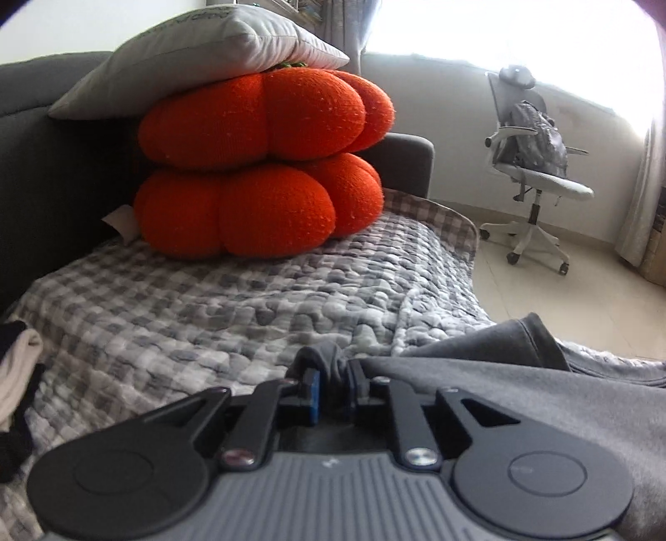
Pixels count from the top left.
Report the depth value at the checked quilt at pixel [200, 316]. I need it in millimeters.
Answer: 245 millimetres, roughly.
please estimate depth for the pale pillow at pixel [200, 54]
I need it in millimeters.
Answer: The pale pillow at pixel [200, 54] sits about 222 millimetres away.
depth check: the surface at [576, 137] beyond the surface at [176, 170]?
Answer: Yes
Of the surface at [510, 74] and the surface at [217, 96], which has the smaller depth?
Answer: Looks like the surface at [217, 96].
